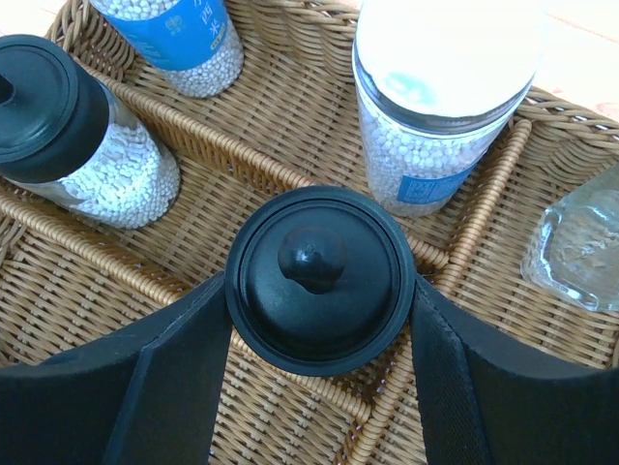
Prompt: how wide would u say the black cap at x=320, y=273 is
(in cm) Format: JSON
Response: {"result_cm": 6.0}

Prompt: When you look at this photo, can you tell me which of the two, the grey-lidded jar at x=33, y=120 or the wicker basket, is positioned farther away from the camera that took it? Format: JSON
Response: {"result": "wicker basket"}

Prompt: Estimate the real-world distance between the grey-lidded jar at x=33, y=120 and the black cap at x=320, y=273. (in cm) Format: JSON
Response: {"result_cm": 15.2}

